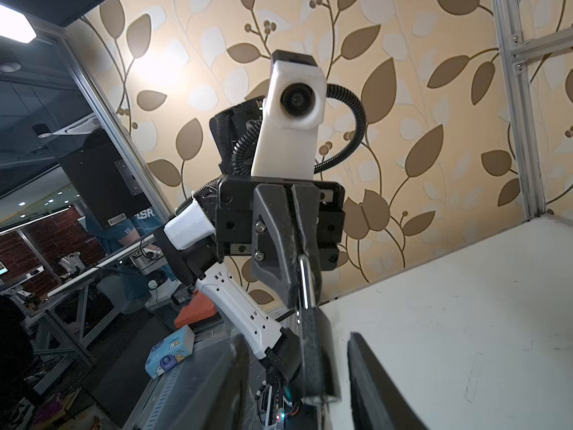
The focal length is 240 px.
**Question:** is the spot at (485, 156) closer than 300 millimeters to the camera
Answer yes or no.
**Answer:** No.

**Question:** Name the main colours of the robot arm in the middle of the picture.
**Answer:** The robot arm is black and white.

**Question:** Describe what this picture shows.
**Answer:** A black and white robot arm with a camera and a closed gripper stands over a white surface, in front of a beige wall covering with a brown and white leaf pattern, with a dim workshop-like room to the left.

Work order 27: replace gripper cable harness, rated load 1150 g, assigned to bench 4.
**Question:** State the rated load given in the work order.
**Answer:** The rated load in the work order is 1150 g.

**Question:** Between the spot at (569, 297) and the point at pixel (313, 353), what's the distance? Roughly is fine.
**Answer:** 660 millimeters.

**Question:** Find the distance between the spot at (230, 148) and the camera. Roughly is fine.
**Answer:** 266 millimeters.

